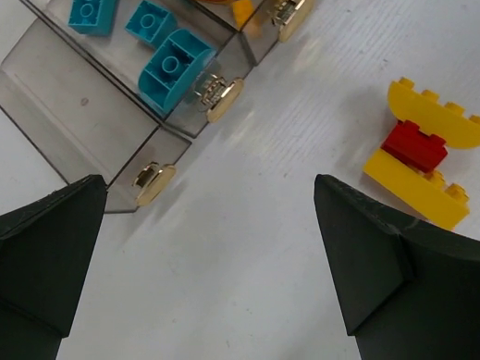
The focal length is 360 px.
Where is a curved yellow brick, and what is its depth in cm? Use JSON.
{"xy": [445, 121], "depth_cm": 21.0}
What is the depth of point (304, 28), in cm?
29.6
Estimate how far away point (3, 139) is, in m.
0.36
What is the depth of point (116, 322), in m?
0.29
